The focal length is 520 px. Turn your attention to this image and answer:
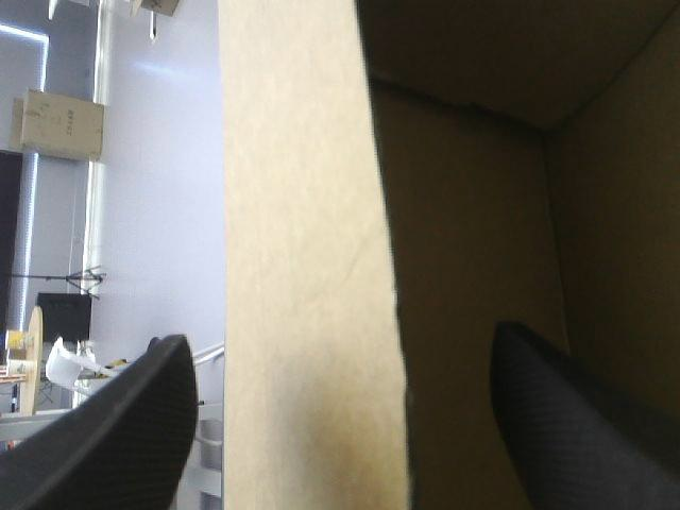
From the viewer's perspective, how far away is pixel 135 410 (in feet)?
0.290

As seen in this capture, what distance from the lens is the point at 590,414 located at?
7.9cm

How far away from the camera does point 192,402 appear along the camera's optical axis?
0.116 m

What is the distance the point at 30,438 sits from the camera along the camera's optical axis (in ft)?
0.253

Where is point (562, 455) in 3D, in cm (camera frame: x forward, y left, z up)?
(8.6, -3.7, -3.7)

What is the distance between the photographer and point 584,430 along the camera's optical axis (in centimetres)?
7.9

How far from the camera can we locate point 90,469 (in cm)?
7.3

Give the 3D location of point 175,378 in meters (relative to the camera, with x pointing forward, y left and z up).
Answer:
(0.106, 0.032, -0.030)

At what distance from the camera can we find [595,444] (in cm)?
7.5

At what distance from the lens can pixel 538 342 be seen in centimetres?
10.4

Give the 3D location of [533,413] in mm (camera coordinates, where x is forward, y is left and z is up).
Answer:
(96, -36, -34)

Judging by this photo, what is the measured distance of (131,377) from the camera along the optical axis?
3.70 inches
